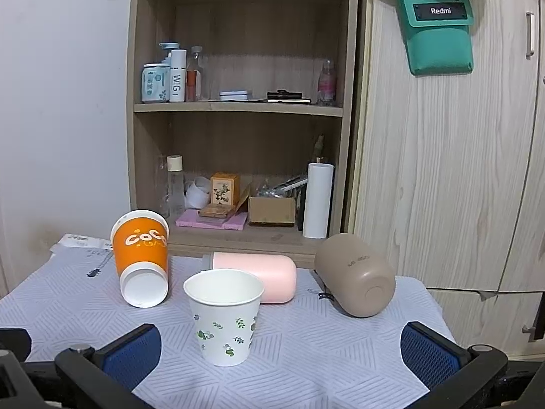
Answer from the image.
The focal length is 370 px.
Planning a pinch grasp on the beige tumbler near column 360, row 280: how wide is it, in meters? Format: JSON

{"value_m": 0.074}

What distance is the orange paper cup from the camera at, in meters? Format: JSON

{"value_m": 0.477}

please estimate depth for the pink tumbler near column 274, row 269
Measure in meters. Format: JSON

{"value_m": 0.453}

